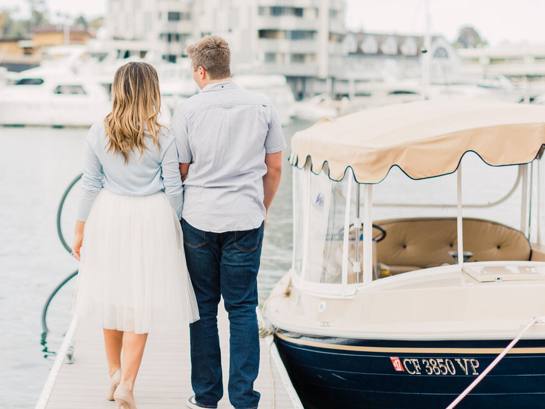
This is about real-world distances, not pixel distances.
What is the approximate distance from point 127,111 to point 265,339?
405 centimetres

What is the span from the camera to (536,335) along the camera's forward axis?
509cm

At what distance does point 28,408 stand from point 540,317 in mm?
4873

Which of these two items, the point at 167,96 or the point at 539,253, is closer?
the point at 539,253

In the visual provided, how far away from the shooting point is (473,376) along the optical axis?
5.45 m

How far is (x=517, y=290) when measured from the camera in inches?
217

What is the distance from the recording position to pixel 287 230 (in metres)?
20.0

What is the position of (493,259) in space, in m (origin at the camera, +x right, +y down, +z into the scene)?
(1.95, 0.48, 8.33)

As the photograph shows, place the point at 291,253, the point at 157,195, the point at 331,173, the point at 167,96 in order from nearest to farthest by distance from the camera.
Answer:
the point at 157,195, the point at 331,173, the point at 291,253, the point at 167,96

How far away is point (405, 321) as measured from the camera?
19.1ft

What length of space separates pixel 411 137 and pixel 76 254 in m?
2.19

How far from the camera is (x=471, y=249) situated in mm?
8472

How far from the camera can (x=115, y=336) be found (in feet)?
17.9

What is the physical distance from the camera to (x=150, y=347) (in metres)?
7.54

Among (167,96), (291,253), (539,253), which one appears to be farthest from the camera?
(167,96)

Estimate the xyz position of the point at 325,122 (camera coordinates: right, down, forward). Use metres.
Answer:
(0.45, -0.70, 7.82)

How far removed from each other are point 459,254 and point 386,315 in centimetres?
60

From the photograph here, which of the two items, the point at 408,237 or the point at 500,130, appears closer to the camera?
the point at 500,130

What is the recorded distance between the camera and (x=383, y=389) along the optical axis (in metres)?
6.11

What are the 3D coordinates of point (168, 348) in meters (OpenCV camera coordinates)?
(-0.87, 1.20, 7.58)

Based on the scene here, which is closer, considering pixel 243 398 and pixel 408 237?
pixel 243 398

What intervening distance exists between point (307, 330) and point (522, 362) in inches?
70.3

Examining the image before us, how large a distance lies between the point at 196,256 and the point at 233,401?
1038 mm
